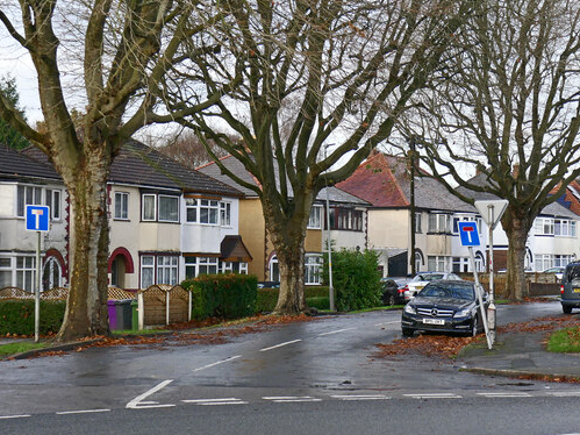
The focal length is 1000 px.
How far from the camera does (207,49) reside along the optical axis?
21.4 meters

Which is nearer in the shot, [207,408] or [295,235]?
[207,408]

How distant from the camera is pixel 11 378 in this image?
16607mm

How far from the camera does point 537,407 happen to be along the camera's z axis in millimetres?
12760

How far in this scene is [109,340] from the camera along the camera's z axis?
24.0 meters

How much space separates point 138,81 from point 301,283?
16709 mm

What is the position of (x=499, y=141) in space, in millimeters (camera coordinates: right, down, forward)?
(10059, -3661, 47887)

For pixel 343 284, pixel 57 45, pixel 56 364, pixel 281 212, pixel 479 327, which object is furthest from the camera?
pixel 343 284

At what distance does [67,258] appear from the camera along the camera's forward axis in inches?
1943

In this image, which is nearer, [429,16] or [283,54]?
[283,54]

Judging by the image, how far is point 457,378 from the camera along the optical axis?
1702 centimetres

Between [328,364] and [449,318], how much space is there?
750 centimetres

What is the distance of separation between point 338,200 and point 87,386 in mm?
57261

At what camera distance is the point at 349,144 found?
33.1 m

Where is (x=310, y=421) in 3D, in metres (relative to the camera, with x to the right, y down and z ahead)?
(0.24, 2.34, 11.50)

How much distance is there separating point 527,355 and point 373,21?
7.82 meters

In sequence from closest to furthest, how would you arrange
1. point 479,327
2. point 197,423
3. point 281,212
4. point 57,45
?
point 197,423 < point 57,45 < point 479,327 < point 281,212

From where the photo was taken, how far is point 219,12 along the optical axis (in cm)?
1785

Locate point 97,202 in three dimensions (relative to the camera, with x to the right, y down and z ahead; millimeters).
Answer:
(-4553, -343, 23780)

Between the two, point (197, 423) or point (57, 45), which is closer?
point (197, 423)

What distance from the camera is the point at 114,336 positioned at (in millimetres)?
24854

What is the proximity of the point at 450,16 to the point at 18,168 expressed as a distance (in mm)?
24761

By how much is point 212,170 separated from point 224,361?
170 ft
